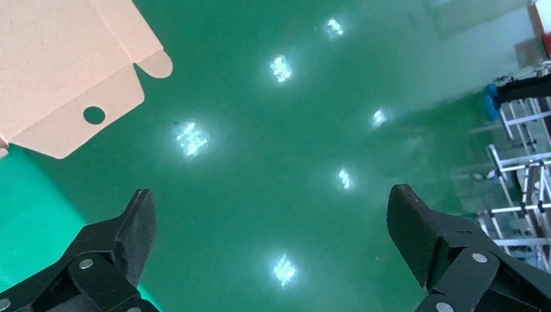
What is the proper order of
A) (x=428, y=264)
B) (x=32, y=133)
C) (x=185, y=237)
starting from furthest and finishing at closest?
(x=185, y=237) > (x=32, y=133) > (x=428, y=264)

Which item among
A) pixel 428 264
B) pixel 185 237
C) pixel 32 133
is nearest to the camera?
pixel 428 264

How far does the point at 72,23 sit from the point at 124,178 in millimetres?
204

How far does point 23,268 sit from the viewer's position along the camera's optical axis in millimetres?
384

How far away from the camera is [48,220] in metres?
0.41

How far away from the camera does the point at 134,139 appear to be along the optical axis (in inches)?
20.84

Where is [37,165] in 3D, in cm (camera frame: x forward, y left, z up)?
(42.0, 28.4, -1.1)

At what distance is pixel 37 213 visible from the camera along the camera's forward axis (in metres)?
0.41

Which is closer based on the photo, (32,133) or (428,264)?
(428,264)

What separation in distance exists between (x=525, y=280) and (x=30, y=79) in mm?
444

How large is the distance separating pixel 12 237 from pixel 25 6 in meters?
0.25

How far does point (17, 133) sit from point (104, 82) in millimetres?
114

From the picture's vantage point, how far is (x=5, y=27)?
37.0 cm

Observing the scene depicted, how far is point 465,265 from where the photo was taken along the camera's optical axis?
97mm

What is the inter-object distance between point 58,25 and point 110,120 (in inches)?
4.68

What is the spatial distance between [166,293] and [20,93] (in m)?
0.35

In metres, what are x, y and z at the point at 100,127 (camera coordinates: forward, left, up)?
(0.415, 0.202, 0.032)

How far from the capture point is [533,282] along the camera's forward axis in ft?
0.31

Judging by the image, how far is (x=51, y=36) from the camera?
15.75 inches

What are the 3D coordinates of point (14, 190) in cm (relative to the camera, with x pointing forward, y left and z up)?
(39.7, 29.7, -3.9)

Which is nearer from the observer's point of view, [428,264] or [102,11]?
[428,264]

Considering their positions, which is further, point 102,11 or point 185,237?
point 185,237

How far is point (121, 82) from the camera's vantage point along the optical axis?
44.7 cm
